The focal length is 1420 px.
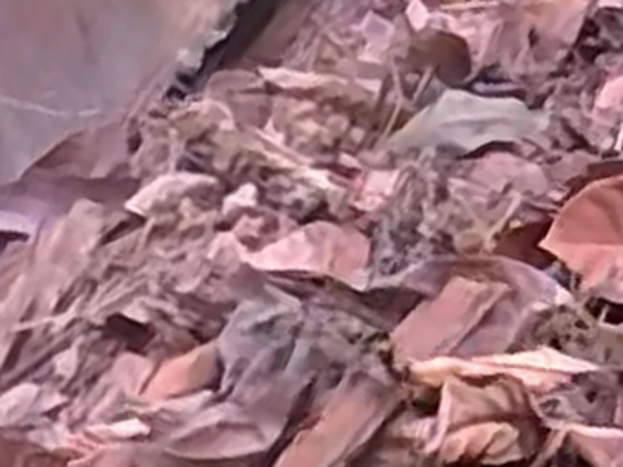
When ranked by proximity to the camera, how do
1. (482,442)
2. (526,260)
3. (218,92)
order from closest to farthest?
(482,442), (526,260), (218,92)

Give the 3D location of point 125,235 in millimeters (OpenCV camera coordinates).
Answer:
(-104, 1, 831)

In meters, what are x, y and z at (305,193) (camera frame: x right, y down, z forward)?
(-0.003, -0.023, 0.798)

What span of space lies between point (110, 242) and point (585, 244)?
12.66 inches

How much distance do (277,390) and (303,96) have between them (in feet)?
1.277

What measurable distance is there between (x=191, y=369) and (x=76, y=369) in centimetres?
10.2

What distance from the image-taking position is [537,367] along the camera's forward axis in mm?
542

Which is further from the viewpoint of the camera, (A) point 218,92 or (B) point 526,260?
(A) point 218,92

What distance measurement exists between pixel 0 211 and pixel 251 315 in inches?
10.79

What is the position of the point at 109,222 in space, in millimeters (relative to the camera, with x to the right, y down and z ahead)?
(-115, -7, 843)

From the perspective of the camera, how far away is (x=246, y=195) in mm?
807

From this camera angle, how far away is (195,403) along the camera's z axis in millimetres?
613

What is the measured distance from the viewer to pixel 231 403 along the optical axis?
603 mm

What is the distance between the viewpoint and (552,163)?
2.882 feet

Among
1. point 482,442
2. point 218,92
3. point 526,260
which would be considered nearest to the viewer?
point 482,442

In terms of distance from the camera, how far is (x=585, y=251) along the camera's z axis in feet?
2.021

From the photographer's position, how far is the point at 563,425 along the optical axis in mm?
527

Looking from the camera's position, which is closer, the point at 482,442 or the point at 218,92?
the point at 482,442

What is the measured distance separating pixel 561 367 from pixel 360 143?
392 mm

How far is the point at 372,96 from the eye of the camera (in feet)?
3.135

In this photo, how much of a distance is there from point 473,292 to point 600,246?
79 mm

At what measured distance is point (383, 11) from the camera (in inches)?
51.87
